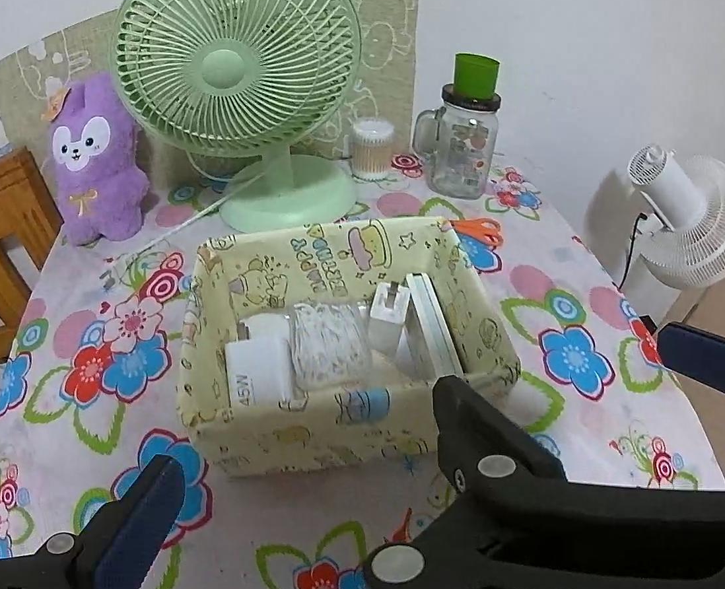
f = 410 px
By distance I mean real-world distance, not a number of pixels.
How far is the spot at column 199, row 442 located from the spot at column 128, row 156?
395 millimetres.
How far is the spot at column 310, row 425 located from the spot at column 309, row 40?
276 millimetres.
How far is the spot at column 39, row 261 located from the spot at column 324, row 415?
593 millimetres.
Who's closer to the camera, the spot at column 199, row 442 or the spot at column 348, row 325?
The spot at column 199, row 442.
